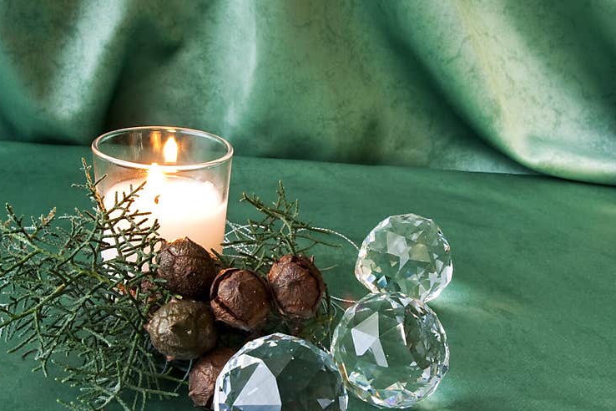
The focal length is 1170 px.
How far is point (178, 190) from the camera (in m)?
0.517
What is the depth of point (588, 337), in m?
0.563
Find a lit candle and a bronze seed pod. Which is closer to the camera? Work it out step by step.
Lit candle: at (173, 204), depth ≈ 51.6 cm
Bronze seed pod: at (183, 329), depth ≈ 44.4 cm
Depths: 44.4 < 51.6
Answer: bronze seed pod
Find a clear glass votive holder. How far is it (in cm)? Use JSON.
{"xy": [169, 180], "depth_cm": 51.6}
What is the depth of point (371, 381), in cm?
46.1
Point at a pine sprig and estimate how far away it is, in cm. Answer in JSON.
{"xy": [98, 296], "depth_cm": 47.4}
